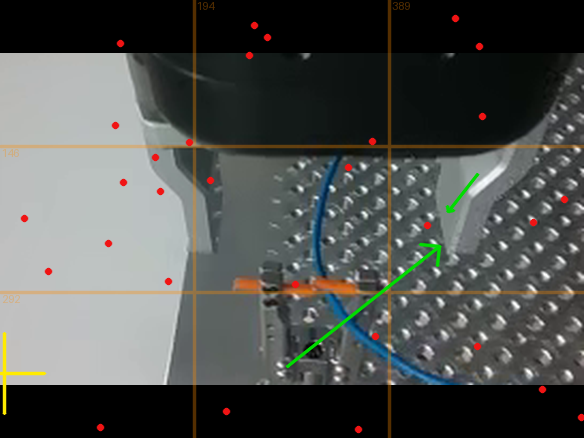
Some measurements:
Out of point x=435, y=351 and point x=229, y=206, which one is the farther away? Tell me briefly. I'd go with point x=229, y=206.
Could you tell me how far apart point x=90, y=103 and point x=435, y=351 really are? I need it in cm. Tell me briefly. Roughly 30.3cm in a straight line.
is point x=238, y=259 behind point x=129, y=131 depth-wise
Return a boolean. false
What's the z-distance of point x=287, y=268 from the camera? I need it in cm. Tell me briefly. 37.4cm or so.
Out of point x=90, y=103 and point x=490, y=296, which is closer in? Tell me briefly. Point x=490, y=296 sits closer.
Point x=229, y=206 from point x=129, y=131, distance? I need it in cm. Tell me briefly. It comes to 10.9cm.
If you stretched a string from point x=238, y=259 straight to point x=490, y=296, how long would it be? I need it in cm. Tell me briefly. It's about 14.4cm.
